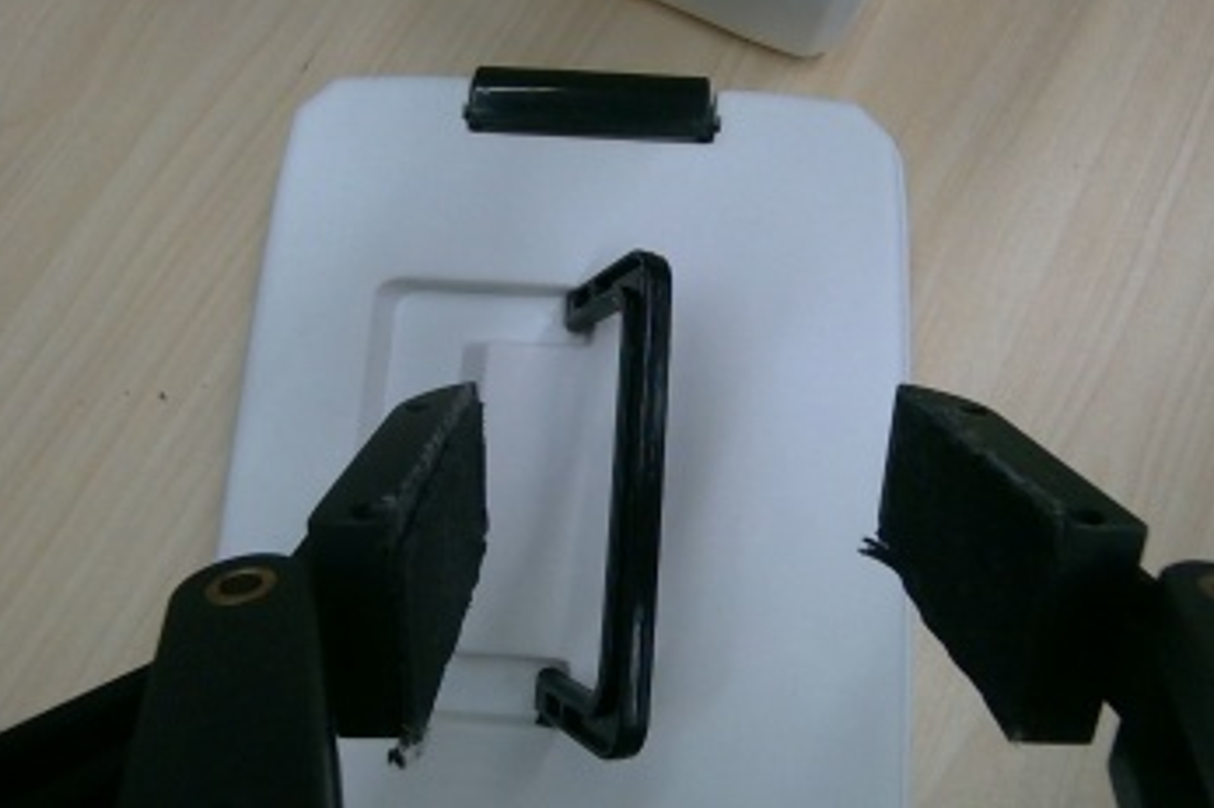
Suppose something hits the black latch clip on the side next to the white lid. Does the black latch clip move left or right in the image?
Left
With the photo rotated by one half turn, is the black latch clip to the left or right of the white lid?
Right
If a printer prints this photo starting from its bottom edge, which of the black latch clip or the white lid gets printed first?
The white lid
